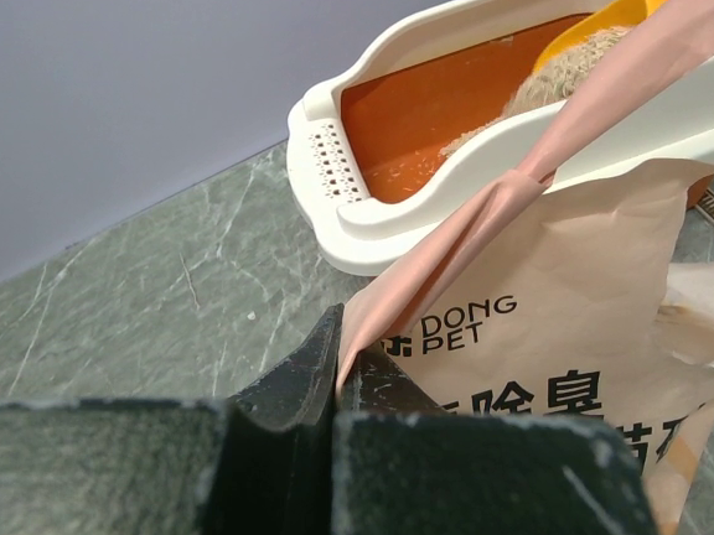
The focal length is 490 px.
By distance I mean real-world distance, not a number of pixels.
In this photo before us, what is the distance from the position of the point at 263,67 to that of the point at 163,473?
69.2 centimetres

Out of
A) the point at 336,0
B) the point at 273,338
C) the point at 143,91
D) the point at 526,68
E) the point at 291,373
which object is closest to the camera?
the point at 291,373

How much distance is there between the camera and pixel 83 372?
500 mm

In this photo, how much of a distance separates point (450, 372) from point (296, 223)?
0.440 metres

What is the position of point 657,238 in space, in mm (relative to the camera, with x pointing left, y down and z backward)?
(-88, -9, -139)

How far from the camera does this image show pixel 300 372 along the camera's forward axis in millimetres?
94

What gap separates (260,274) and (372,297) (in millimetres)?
423

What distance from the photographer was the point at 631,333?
15.2cm

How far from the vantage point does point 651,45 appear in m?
0.103

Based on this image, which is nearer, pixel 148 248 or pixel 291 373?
pixel 291 373

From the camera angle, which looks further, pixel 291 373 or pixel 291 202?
pixel 291 202

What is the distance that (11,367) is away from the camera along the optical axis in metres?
0.529

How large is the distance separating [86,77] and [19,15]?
81 mm

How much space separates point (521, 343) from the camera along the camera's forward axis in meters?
0.154

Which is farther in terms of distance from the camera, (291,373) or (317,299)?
(317,299)

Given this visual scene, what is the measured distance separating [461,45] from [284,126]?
0.968 feet

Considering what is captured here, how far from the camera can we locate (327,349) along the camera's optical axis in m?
0.108

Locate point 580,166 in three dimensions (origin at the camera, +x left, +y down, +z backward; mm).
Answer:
(-166, -75, -354)

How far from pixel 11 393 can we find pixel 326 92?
0.451m

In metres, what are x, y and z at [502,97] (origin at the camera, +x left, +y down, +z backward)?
(-0.175, -0.205, -0.575)

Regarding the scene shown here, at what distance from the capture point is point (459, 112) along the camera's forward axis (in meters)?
0.576

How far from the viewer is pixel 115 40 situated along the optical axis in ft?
1.833

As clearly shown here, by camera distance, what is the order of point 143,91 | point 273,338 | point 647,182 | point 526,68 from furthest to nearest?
point 143,91, point 526,68, point 273,338, point 647,182
